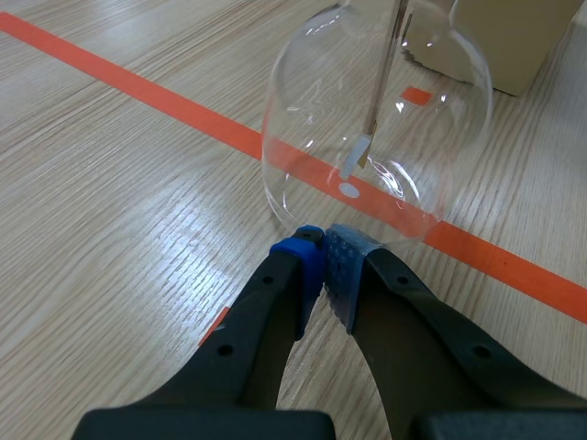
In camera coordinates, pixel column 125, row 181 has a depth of 19.7cm.
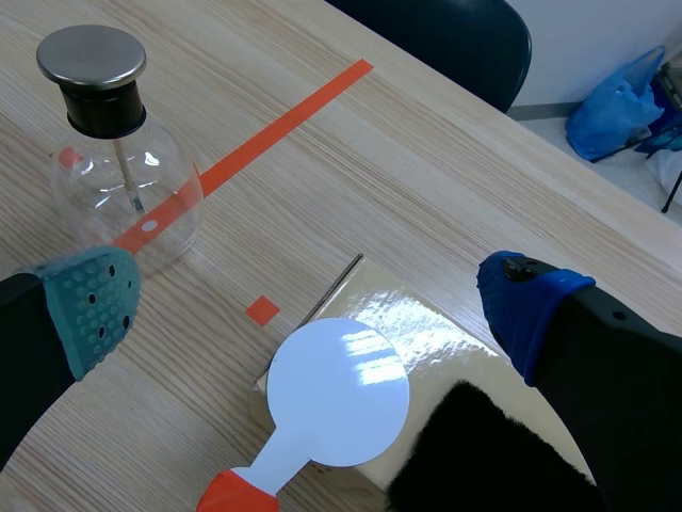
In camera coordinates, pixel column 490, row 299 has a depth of 10.9cm.
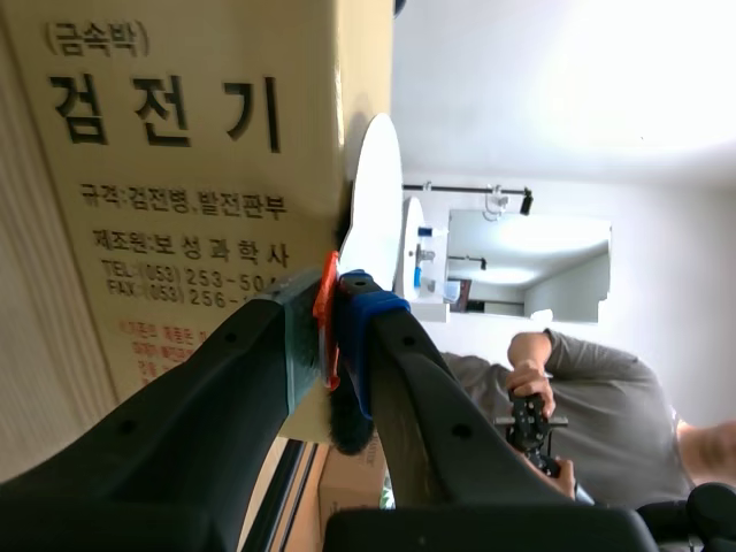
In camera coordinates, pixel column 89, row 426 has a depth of 17.9cm.
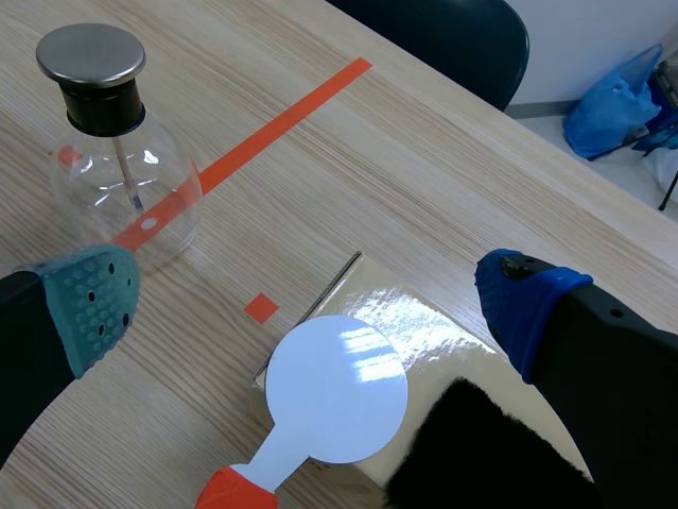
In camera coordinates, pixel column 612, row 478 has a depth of 7.2cm.
